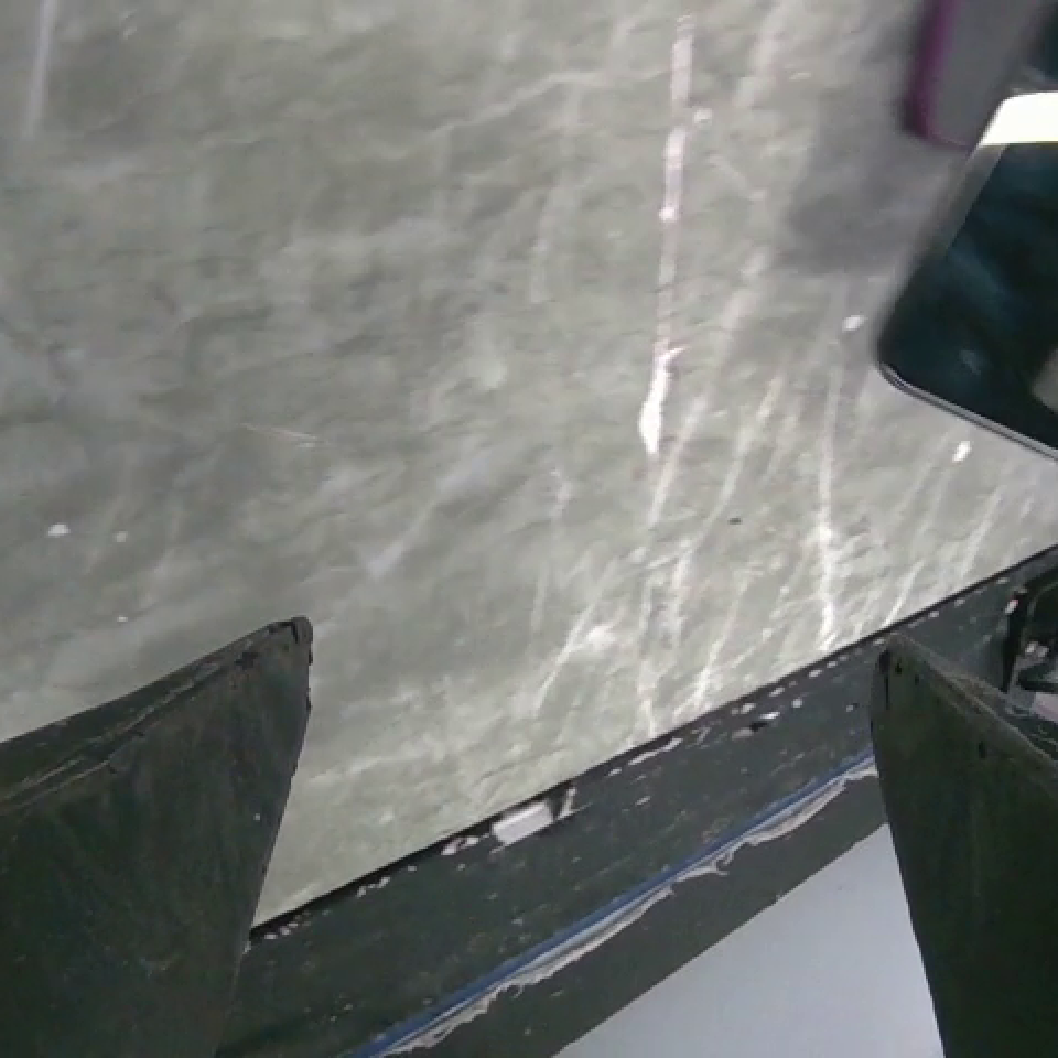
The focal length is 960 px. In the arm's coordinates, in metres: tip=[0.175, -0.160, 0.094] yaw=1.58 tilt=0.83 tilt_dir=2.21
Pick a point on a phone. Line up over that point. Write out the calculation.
Phone: pixel (1019, 309)
Going straight down, the gripper lands at: (335, 485)
Offset right in the picture ≈ 0.136 m
Offset up in the picture ≈ 0.033 m
Picture right, in the arm's axes = (cos(yaw), sin(yaw)) = (cos(1.58), sin(1.58)) = (-0.009, 1.000)
Picture up, in the arm's axes = (-sin(yaw), cos(yaw)) = (-1.000, -0.009)
Move = offset right × picture right + offset up × picture up = 0.136 × (-0.009, 1.000) + 0.033 × (-1.000, -0.009) = (-0.034, 0.136) m
Target = tip + move = (0.175, -0.160) + (-0.034, 0.136) = (0.141, -0.024) m
Length of the move = √((-0.034)² + 0.136²) = 0.140 m
Lined up before moving (within 0.02 m)? 0.140 ≥ 0.02, so no
